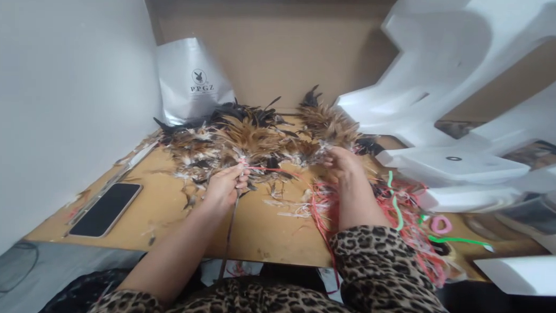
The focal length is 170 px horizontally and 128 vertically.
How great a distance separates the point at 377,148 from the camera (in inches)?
26.21

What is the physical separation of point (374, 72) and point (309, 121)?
37.3 centimetres

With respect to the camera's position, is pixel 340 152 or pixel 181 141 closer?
pixel 340 152

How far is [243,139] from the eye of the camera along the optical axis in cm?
32.7

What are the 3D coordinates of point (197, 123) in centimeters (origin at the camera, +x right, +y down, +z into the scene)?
(-31.9, -17.3, 61.9)

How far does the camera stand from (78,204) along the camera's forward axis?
0.319 m

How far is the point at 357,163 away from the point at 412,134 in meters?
0.460

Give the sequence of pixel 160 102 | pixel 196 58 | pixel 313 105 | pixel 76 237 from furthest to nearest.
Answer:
pixel 313 105 > pixel 160 102 > pixel 196 58 > pixel 76 237

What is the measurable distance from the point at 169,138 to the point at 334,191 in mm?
594

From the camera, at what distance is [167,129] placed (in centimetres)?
55.5

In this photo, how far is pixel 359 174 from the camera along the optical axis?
1.279 feet

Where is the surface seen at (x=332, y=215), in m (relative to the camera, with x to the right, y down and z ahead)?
(0.118, 0.181, 0.415)

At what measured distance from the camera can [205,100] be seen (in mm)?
562

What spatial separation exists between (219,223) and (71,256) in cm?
116.2

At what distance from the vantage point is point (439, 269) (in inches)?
14.07

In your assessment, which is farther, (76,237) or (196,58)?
(196,58)

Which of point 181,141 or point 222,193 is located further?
point 181,141

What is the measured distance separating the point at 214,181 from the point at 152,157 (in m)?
0.357

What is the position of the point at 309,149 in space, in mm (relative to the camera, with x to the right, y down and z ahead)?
(91, -28, 552)

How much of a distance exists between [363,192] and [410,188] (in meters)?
0.210

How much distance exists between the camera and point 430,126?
0.691 meters

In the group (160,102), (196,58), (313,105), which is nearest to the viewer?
(196,58)

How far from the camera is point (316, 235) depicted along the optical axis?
375 millimetres
